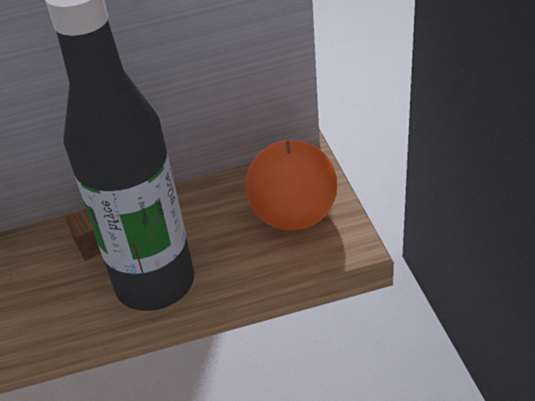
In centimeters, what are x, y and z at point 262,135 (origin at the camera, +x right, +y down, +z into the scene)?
(-0.4, -5.4, 63.6)

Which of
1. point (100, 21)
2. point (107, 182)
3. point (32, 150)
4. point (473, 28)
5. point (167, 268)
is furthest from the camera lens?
point (473, 28)

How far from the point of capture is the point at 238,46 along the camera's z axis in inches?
22.60

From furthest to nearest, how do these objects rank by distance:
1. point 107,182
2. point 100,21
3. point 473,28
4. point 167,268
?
point 473,28 → point 167,268 → point 107,182 → point 100,21

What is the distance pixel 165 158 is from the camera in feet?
1.576

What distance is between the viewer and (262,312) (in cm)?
55.4

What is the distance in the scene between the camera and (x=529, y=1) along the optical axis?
85.6cm

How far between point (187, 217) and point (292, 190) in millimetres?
106

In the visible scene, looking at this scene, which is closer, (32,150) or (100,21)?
(100,21)

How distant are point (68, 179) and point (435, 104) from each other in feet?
2.431

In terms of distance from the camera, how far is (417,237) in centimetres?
144.1

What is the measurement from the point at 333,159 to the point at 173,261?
0.621ft

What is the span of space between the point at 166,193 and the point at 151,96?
0.119 meters

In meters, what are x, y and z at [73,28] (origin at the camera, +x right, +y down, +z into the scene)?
(-0.103, -0.091, 0.404)

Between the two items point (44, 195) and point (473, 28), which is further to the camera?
point (473, 28)

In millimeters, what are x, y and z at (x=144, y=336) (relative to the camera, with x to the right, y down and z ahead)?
(-87, 95, 535)

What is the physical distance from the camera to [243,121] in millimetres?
621

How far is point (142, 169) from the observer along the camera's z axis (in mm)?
460

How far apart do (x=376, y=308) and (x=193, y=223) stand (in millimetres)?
931

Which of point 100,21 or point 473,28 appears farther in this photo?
point 473,28

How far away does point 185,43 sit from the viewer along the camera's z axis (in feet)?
1.833

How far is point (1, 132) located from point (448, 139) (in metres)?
0.784

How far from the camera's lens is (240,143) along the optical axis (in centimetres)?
63.4
